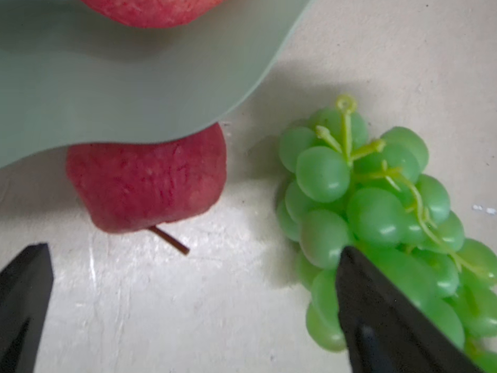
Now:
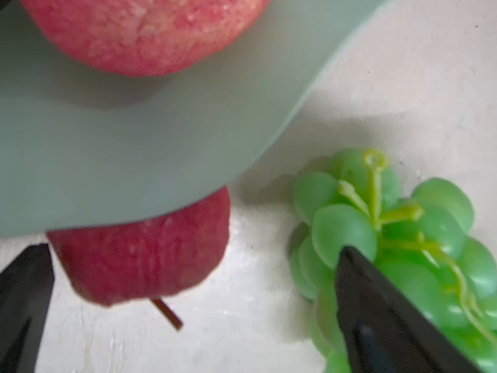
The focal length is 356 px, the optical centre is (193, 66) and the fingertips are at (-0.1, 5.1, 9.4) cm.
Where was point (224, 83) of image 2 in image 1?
[220, 37]
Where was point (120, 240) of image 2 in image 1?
[139, 164]
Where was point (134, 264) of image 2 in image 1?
[152, 184]
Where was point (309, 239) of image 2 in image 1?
[293, 182]
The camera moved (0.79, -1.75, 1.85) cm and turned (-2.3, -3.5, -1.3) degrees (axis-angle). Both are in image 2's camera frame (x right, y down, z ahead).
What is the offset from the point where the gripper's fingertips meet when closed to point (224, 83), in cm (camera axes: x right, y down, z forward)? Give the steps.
Match in image 1: (220, 37)
Lens distortion: small
Without the rotation = (220, 37) rotated by (2.3, 3.5, 1.3) degrees = (243, 23)
Shift in y = 23 - 83 = -60 px
Pixels from centre = 23 - 66 = -43 px
Depth = (focal length · move down - pixels from centre · move ahead) / shift = (356 · (-1.75) - (-43) · 1.85) / (-60) = (-623 - (-79.55)) / (-60) = -543.45 / (-60) = 9.1 cm
Right of the camera = (x - centre x) · depth / focal length = (224 - 193) · 9.1 / 356 = 0.8 cm
Down from the camera = (y - centre y) · depth / focal length = (83 - 66) · 9.1 / 356 = 0.4 cm
From the fingertips = (right, down, depth) - fingertips = (0.8, 0.4, 9.1) - (-0.1, 5.1, 9.4) = (0.9, -4.7, -0.3) cm
Is that point where the fingertips would close? no
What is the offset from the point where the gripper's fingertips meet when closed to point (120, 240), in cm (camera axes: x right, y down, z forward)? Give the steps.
Match in image 1: (139, 164)
Lens distortion: small
Without the rotation = (139, 164) rotated by (2.3, 3.5, 1.3) degrees = (159, 147)
Shift in y = 147 - 240 = -93 px
Pixels from centre = 147 - 66 = 81 px
Depth = (focal length · move down - pixels from centre · move ahead) / shift = (356 · (-1.75) - 81 · 1.85) / (-93) = (-623 - 149.85) / (-93) = -772.85 / (-93) = 8.3 cm
Right of the camera ≈ -1.7 cm
Down from the camera ≈ 3.8 cm
From the fingertips = (right, down, depth) - fingertips = (-1.7, 3.8, 8.3) - (-0.1, 5.1, 9.4) = (-1.6, -1.3, -1.1) cm
Is that point where the fingertips would close? maybe
